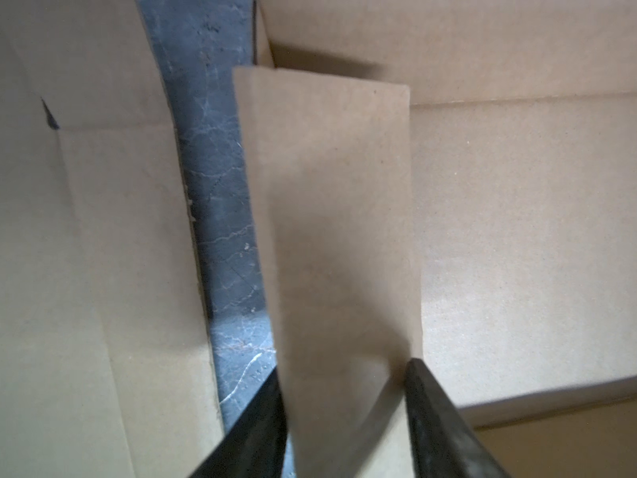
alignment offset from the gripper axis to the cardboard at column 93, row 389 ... 11.0 cm left and 2.4 cm down
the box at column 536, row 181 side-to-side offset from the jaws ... 8.9 cm right
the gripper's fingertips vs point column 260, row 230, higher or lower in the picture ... lower
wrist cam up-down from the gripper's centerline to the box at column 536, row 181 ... 4.9 cm up
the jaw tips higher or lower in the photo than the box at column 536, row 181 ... lower
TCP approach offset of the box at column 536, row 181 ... 5.8 cm
